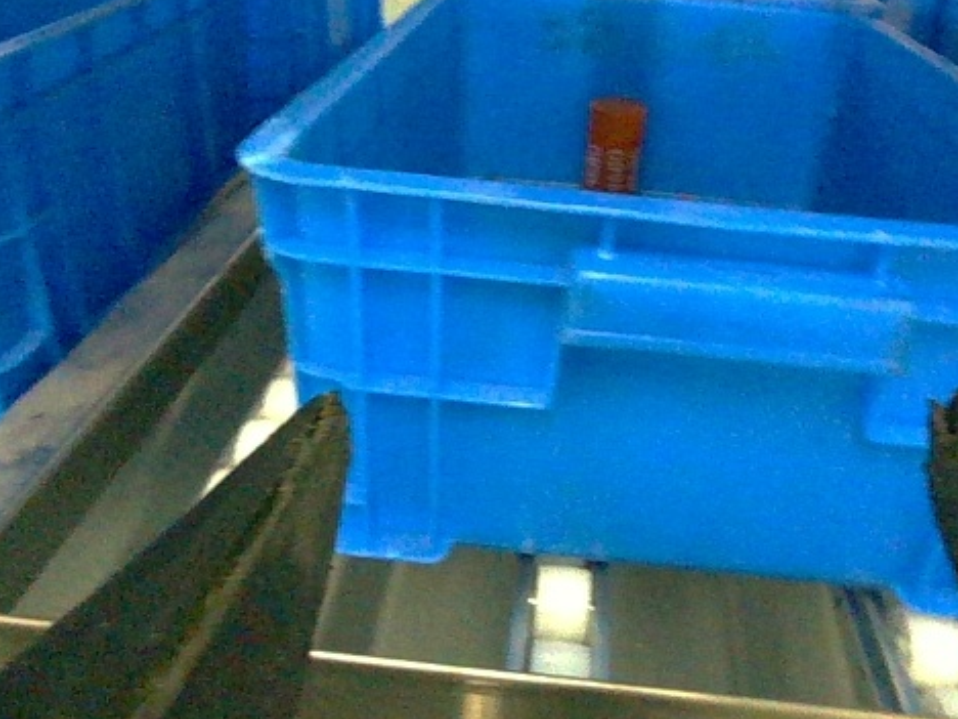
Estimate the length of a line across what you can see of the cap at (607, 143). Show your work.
Physical size ≈ 4.1 cm
Opposite edges: (588, 142), (641, 147)
Apparent size = √((641 − 588)² + (147 − 142)²) = 53 px
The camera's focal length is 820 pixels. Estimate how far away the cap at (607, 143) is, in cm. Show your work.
Distance from the camera = focal length × physical size ÷ apparent size = 820 × 4.1 ÷ 53 = 63.4 cm
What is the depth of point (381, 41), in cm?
42.2
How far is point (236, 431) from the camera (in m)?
0.425
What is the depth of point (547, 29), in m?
0.630
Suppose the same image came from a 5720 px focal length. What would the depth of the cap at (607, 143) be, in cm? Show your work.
Distance from the camera = focal length × physical size ÷ apparent size = 5720 × 4.1 ÷ 53 = 442.5 cm
